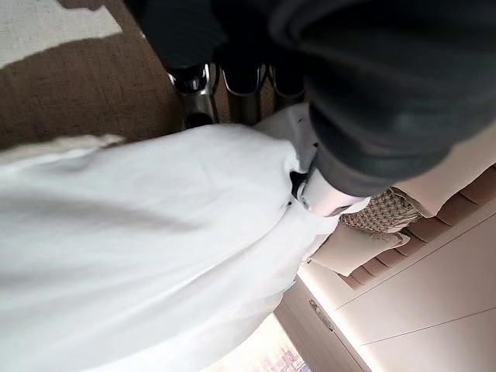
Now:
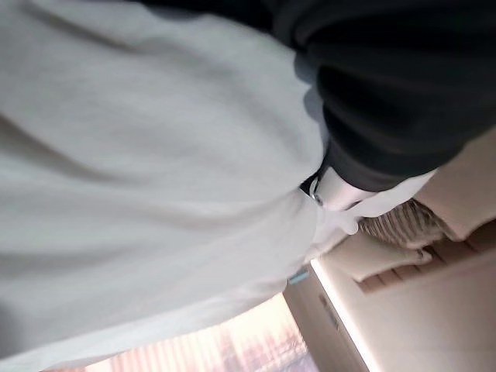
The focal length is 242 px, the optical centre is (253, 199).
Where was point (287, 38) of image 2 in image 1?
on the gripper
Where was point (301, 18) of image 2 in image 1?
on the gripper
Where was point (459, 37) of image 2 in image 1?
on the gripper
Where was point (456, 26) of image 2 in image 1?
on the gripper
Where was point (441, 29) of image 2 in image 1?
on the gripper
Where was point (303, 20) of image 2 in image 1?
on the gripper
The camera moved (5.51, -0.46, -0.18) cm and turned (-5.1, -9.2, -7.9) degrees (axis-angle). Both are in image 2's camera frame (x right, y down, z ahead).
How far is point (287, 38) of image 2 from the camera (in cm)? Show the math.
Match in image 1: it moves with the camera, so can't triangulate
Estimated depth ≈ 9.4 cm
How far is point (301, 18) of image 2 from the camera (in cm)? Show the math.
Match in image 1: it moves with the camera, so can't triangulate
Estimated depth ≈ 8.2 cm
